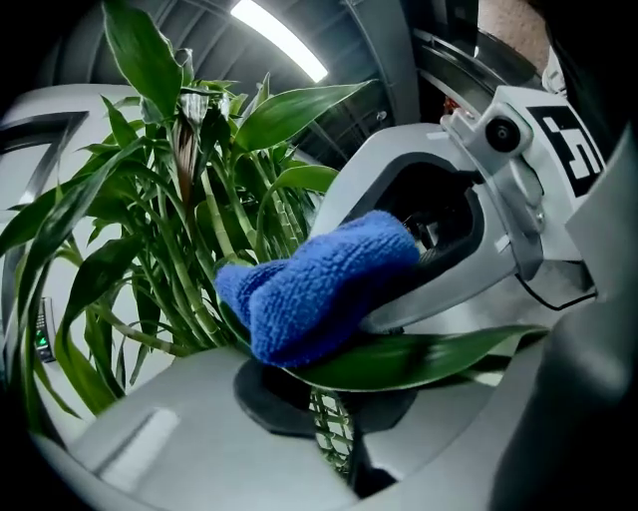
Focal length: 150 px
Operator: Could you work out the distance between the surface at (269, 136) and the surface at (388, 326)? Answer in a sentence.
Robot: Measured in 3D, the distance from the surface at (269, 136) to the surface at (388, 326) is 25.6 centimetres.
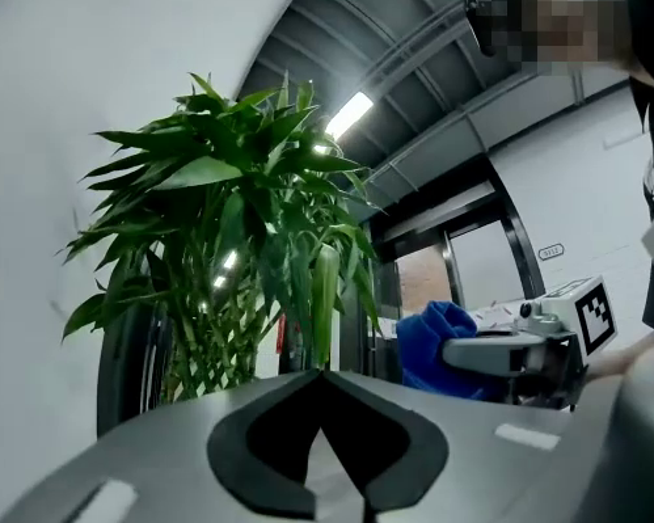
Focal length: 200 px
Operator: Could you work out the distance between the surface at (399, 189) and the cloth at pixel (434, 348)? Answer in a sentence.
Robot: Measured in 3D, the distance from the surface at (399, 189) to the cloth at pixel (434, 348) is 257.4 centimetres.
